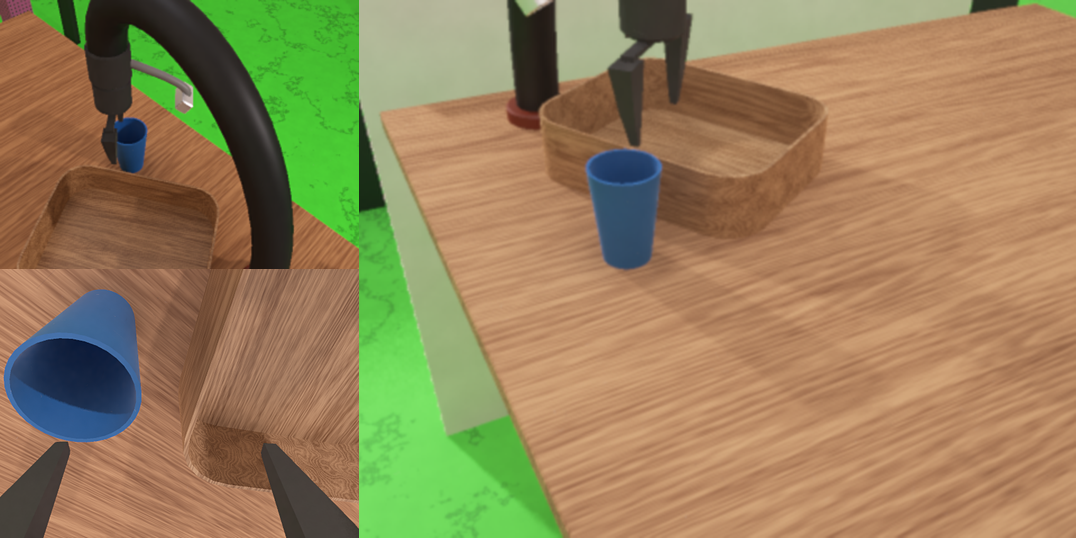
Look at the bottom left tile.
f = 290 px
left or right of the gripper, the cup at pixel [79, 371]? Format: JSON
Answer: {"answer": "left"}
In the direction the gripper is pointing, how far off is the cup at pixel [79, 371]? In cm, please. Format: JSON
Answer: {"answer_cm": 8.7}
